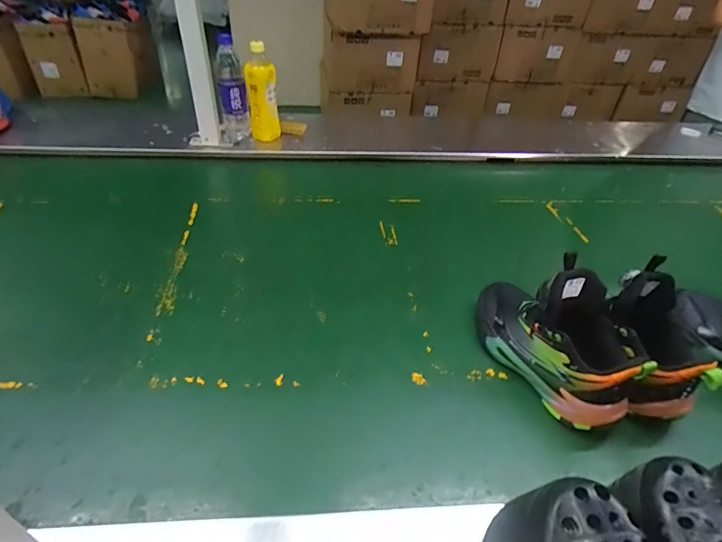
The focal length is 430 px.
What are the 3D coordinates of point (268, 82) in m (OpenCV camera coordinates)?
(-0.217, -0.442, 1.010)

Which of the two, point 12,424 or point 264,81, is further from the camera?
point 264,81

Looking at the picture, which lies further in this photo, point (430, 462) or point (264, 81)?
point (264, 81)

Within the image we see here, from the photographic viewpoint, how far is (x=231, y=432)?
1.685ft

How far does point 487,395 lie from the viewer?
0.565 meters

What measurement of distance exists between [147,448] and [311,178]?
0.668 m

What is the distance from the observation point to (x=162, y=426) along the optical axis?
20.28 inches

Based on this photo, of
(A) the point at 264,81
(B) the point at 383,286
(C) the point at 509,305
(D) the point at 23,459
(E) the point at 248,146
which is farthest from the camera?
(E) the point at 248,146

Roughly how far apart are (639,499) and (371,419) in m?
0.284

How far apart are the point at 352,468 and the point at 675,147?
133.9 cm

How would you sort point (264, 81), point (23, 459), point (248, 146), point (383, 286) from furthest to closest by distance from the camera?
point (248, 146)
point (264, 81)
point (383, 286)
point (23, 459)

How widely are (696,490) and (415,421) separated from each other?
28.1 cm

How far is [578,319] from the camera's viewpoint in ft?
1.767

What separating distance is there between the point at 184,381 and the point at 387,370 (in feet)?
0.870

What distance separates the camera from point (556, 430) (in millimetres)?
532

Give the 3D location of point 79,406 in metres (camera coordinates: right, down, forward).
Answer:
(-0.343, 0.165, 0.526)

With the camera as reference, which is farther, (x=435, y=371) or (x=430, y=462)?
(x=435, y=371)

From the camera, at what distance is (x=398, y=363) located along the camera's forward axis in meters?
0.594

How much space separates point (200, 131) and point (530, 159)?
844 millimetres

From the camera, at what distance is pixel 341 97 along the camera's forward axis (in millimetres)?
2708

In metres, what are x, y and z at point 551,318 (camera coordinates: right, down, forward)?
(0.232, 0.057, 0.528)

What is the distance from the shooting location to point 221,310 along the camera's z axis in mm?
652

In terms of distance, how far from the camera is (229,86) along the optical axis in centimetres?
102.0
